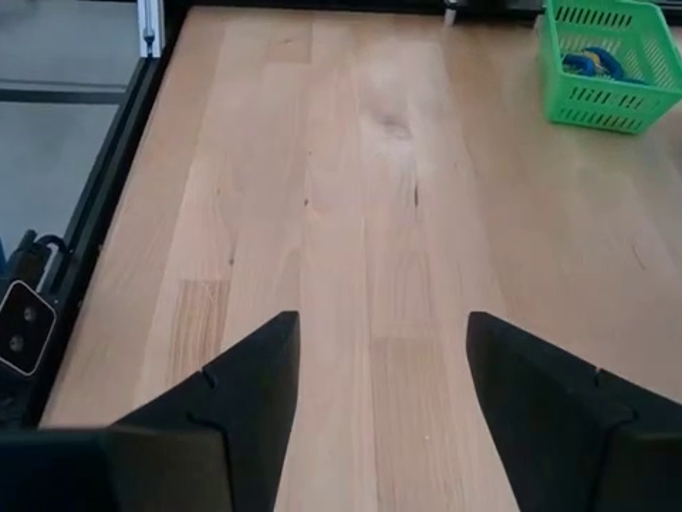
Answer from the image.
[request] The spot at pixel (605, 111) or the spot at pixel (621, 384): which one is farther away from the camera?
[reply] I'd go with the spot at pixel (605, 111).
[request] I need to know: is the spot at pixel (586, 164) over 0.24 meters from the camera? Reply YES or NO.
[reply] YES
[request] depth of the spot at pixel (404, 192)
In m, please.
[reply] Roughly 0.373 meters from the viewpoint.
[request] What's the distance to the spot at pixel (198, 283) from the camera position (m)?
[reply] 0.318 meters.
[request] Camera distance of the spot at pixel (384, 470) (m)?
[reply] 0.254 meters.
